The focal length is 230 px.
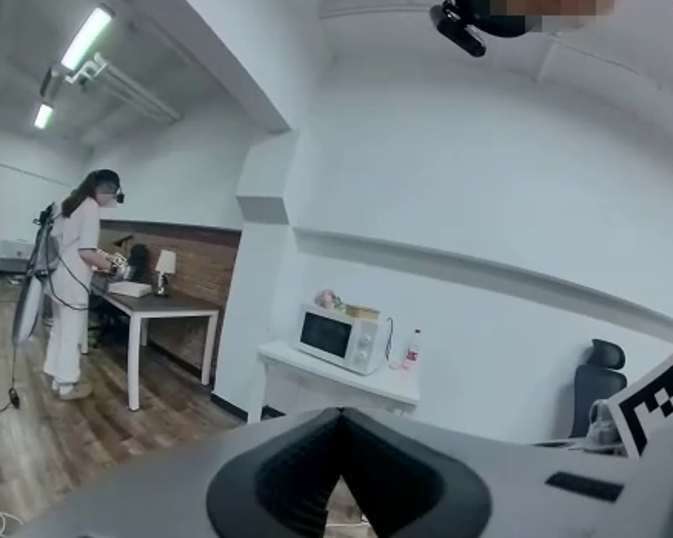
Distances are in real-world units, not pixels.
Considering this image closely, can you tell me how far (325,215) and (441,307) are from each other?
3.128 ft

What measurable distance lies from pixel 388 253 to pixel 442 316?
1.748 ft

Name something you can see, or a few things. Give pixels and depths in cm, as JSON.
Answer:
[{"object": "white table", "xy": [339, 379], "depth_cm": 91.7}, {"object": "microwave", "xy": [341, 338], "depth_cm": 103.8}]

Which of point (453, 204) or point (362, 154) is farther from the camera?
point (362, 154)

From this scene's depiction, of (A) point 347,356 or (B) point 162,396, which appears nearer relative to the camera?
(A) point 347,356

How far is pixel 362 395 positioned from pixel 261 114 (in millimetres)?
1781

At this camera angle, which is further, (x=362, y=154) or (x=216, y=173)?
(x=216, y=173)

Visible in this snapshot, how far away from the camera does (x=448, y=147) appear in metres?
1.37

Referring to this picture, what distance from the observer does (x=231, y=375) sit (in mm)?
1559

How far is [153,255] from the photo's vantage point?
2.37 metres

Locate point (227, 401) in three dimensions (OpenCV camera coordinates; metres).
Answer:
(-0.861, 1.016, 1.536)

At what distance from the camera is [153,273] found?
91.84 inches

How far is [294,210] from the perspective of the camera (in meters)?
1.58

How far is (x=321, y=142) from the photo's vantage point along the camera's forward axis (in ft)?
5.42

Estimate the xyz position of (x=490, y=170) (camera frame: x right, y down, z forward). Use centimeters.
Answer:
(95.3, -63.9, 127.0)

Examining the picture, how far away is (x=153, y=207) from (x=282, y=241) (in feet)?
6.50

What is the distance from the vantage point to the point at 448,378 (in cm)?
126.7

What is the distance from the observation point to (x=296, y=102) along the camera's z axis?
151.0 centimetres
